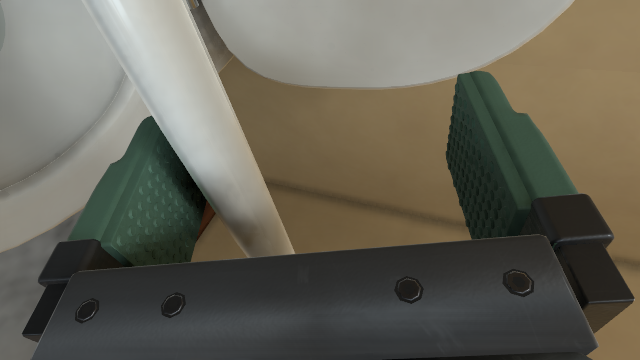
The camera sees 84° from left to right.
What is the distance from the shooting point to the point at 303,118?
38.18 inches

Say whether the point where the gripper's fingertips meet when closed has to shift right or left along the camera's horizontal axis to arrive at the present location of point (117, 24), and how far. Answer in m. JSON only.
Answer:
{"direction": "left", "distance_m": 0.040}

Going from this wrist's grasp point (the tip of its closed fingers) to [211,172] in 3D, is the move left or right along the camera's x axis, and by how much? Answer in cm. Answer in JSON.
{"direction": "left", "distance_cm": 2.9}

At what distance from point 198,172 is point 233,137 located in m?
0.01

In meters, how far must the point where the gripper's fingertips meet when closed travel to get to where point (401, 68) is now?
0.37

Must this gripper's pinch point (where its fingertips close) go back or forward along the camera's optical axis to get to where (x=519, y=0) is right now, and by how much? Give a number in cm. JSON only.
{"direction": "forward", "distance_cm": 23.8}

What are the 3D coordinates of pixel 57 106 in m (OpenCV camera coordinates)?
(-0.339, -0.095, 0.460)

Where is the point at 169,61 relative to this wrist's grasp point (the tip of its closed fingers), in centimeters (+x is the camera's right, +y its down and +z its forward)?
(-3.2, -1.1, -5.1)

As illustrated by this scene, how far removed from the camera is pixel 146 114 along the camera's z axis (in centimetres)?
48.1

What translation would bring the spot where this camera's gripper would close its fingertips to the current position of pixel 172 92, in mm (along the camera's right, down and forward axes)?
(-33, -5, -47)

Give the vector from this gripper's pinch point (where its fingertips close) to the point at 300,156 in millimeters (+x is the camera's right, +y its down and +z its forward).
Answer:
(-59, -57, 976)

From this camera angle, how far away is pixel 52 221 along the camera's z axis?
0.40 metres

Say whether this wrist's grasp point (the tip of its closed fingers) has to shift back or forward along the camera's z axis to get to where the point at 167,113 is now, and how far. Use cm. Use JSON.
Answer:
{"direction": "back", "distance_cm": 4.4}

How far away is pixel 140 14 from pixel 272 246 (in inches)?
3.59

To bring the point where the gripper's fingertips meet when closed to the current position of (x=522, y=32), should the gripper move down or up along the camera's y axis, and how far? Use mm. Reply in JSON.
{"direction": "up", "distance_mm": 146}

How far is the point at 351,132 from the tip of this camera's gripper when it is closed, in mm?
820

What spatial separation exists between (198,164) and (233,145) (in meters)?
0.01

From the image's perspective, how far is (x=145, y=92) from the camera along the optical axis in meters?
0.08

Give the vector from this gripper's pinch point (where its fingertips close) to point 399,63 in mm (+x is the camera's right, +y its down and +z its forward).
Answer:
(104, -134, 329)

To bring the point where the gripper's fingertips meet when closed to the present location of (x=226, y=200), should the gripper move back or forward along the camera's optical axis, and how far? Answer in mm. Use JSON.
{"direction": "back", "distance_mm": 20}
